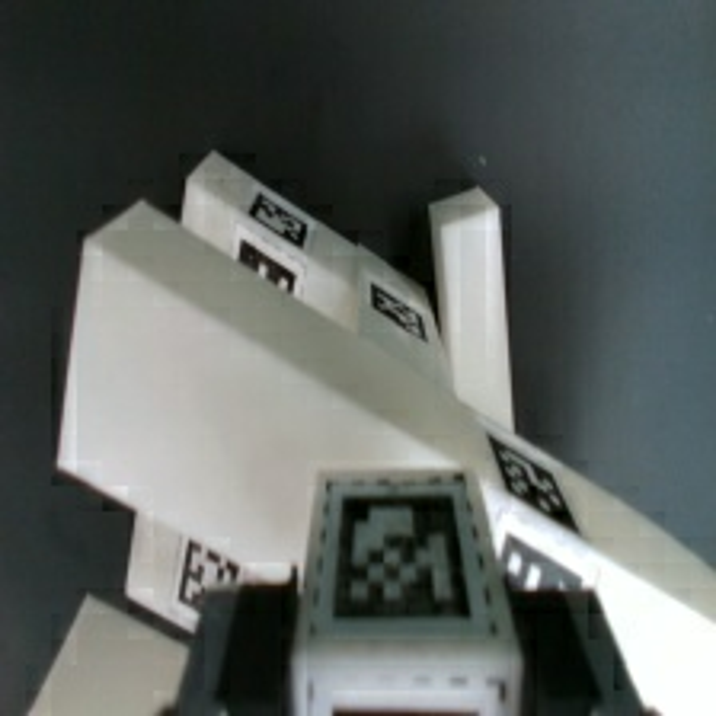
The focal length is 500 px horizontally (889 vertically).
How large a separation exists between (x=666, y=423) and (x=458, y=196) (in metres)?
0.111

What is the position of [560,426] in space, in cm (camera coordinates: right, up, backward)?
(8.7, -1.8, -22.3)

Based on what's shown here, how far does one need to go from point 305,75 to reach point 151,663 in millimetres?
127

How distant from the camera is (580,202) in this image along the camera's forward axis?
20.6cm

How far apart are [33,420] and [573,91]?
0.237 meters

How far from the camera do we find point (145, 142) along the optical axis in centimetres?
19.9

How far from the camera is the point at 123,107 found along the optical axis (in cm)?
19.6

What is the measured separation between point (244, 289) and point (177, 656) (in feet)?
0.228

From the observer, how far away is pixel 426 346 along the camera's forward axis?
16.4 cm

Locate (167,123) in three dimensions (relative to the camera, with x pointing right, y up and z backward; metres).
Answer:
(-0.076, 0.050, -0.198)

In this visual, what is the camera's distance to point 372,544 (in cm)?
7.9

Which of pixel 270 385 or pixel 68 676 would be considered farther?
pixel 68 676

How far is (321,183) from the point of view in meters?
0.203

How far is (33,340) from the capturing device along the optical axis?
0.694 feet

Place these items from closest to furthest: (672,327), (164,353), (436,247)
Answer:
(164,353) < (436,247) < (672,327)

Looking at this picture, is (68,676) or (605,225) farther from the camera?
(605,225)

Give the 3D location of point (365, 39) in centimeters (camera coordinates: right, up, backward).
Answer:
(0.1, 6.7, -19.4)

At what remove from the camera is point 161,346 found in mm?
104

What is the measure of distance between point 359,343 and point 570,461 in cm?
13.5

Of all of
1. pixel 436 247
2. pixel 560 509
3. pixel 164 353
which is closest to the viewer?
pixel 164 353

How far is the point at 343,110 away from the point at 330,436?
0.109 m

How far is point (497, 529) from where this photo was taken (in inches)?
4.58

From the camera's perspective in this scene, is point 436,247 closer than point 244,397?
No
